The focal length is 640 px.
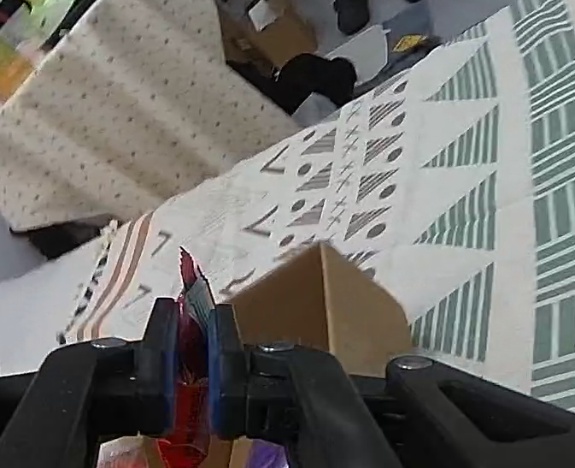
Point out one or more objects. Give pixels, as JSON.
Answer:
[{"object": "red wrapper", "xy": [197, 292]}]

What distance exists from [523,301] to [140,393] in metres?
0.31

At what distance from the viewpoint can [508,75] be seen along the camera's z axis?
502 millimetres

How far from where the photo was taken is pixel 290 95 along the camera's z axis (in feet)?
5.38

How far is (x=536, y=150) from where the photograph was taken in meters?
0.43

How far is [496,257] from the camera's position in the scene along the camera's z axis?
0.40 metres

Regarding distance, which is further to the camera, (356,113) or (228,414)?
(356,113)

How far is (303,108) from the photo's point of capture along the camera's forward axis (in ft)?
4.69

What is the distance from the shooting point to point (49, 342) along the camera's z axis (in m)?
0.83

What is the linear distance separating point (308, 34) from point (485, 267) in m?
1.88

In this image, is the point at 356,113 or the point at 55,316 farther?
the point at 55,316

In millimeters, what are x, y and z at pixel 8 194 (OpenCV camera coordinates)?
(-462, -60, 990)

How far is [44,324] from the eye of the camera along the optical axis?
88.1 cm

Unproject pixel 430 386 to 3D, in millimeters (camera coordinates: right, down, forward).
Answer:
(21, 22, 89)

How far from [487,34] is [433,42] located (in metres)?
1.11

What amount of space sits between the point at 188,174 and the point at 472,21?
925 millimetres

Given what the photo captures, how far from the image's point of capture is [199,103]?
1025 millimetres

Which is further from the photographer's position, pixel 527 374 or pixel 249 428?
pixel 527 374
